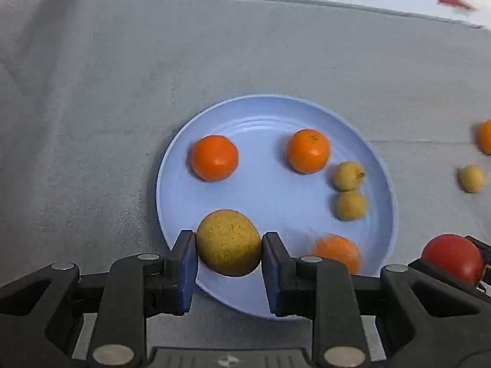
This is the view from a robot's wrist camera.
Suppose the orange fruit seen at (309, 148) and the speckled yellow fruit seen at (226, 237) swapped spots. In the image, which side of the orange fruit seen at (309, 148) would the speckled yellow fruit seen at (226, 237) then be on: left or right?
Right
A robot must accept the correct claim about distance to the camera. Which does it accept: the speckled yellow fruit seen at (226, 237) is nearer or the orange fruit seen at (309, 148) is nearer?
The speckled yellow fruit is nearer
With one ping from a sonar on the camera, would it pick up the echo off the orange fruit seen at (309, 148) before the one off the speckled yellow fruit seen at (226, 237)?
No
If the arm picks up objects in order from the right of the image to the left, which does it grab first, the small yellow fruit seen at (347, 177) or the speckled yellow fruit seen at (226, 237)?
The small yellow fruit
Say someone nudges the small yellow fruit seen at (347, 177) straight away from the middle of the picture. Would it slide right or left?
Right
